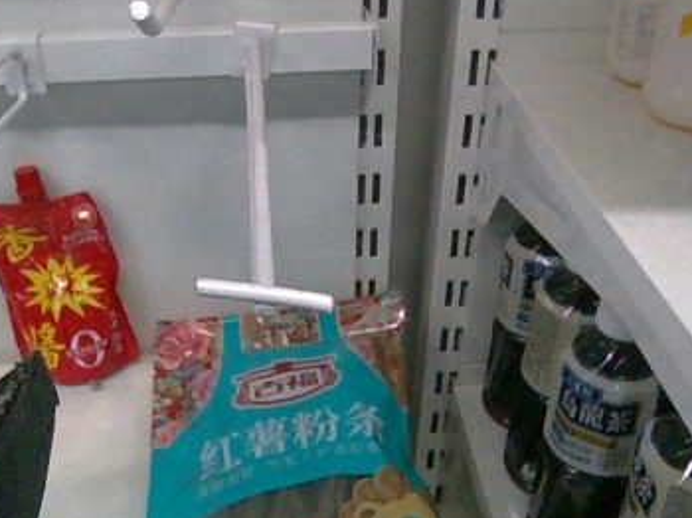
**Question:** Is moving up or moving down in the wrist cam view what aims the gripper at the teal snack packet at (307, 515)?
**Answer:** Down

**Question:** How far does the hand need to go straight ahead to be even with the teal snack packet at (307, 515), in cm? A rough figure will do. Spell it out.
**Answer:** Twenty-three centimetres

